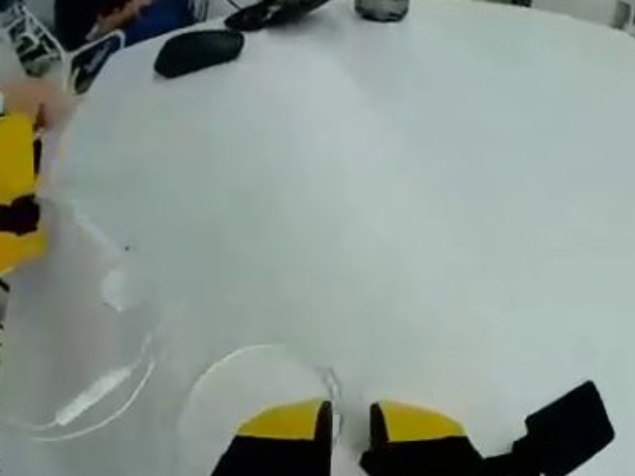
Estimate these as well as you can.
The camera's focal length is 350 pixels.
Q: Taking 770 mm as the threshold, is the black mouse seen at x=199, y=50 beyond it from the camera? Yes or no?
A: No.
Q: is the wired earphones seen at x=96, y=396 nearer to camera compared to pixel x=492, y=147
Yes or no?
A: Yes.
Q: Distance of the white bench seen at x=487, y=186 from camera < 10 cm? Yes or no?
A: No.
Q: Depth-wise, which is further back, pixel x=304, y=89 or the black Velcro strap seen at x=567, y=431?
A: Between the black Velcro strap seen at x=567, y=431 and pixel x=304, y=89, the one that lies farther from the camera is pixel x=304, y=89.
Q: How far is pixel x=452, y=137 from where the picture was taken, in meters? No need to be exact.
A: The camera sees pixel x=452, y=137 at a depth of 0.23 m.
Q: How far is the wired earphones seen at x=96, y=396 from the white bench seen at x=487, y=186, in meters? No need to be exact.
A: The segment joining the wired earphones seen at x=96, y=396 and the white bench seen at x=487, y=186 has a length of 0.25 m.
